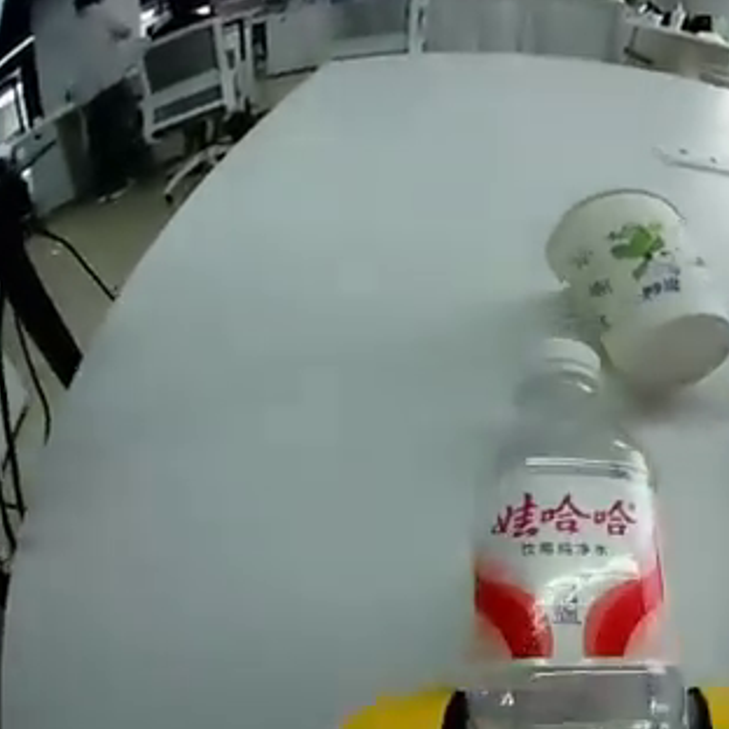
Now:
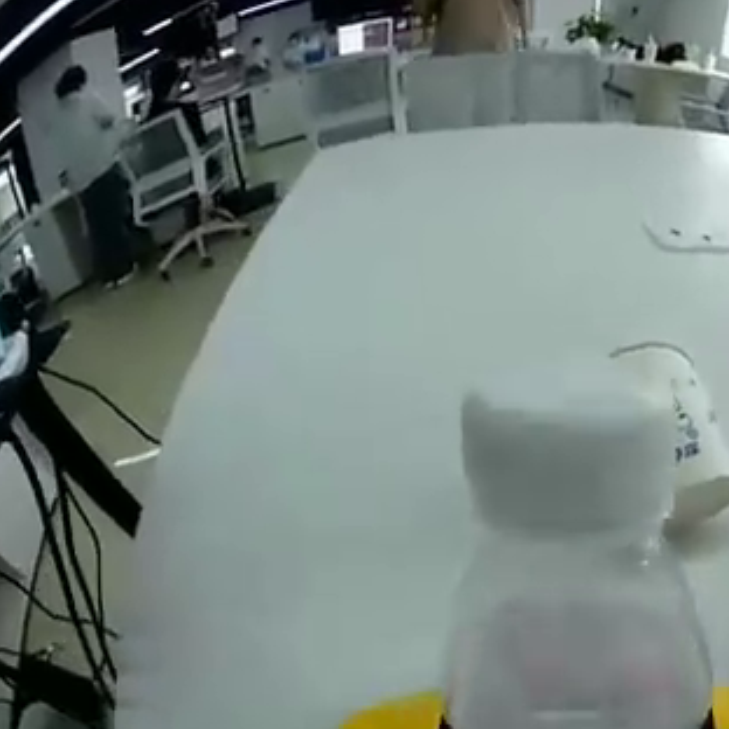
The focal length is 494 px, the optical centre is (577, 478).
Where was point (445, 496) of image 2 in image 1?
[407, 334]
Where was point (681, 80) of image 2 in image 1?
[703, 50]
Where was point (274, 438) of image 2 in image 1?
[239, 281]
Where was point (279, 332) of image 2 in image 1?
[264, 197]
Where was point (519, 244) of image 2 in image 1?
[522, 141]
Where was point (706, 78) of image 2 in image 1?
out of view
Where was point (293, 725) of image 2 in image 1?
[193, 566]
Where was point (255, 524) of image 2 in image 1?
[201, 358]
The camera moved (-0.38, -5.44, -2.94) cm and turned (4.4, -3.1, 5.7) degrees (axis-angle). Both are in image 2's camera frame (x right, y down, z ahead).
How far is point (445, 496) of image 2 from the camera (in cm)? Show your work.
Match in image 1: (407, 334)
Lens distortion: too large to triangulate
Depth ≈ 26.1 cm
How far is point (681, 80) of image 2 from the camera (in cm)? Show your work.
Match in image 1: (703, 50)
Lens distortion: too large to triangulate
Depth ≈ 267.0 cm
